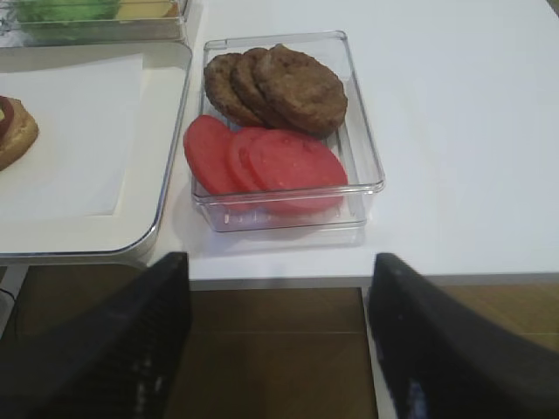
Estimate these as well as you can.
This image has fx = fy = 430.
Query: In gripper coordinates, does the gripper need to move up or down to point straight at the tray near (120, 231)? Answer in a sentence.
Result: To aim directly at the tray near (120, 231), the end effector must shift, in its own frame, down.
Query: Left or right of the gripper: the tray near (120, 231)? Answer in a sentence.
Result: Horizontally, the tray near (120, 231) is offset from the gripper to the left.
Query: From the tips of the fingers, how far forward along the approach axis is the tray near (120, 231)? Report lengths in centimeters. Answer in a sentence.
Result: Moving straight along its axis, the tool tip reaches the level of the tray near (120, 231) after 19.1 cm.
